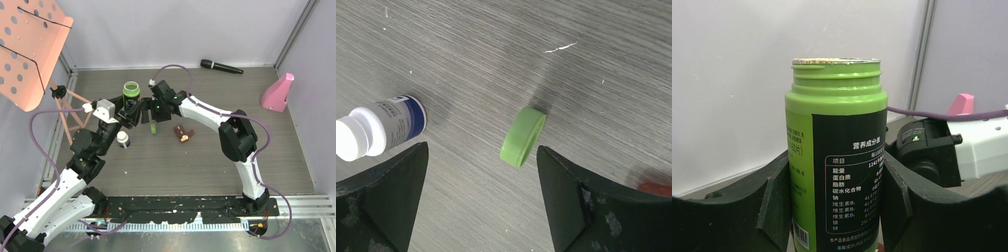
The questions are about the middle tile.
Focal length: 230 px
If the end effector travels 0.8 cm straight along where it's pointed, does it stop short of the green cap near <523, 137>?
yes

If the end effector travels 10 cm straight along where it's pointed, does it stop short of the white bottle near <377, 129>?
no

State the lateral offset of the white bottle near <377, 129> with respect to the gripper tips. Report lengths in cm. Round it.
left by 10 cm

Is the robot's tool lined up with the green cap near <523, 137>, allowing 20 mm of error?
no

